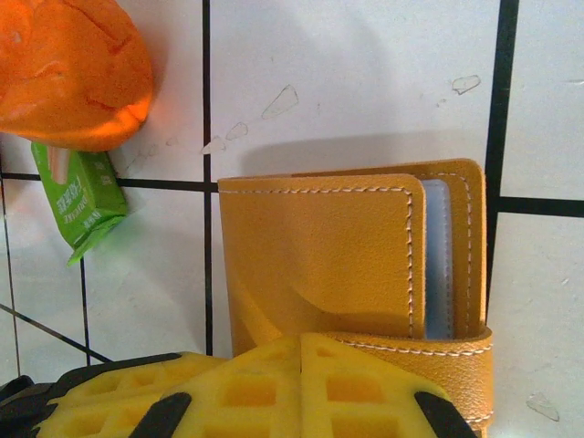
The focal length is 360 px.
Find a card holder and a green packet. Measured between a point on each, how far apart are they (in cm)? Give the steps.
Card holder: at (338, 255), depth ≈ 9.4 cm
Green packet: at (84, 193), depth ≈ 16.4 cm
Offset across the image ≈ 10.9 cm
Depth offset = 16.4 - 9.4 = 7.0 cm
Straight-line distance = √(offset across the image² + depth offset²) = √(10.9² + 7.0²) = 13.0 cm
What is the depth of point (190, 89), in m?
0.143
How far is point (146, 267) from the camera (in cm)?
17.1
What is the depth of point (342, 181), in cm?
9.1
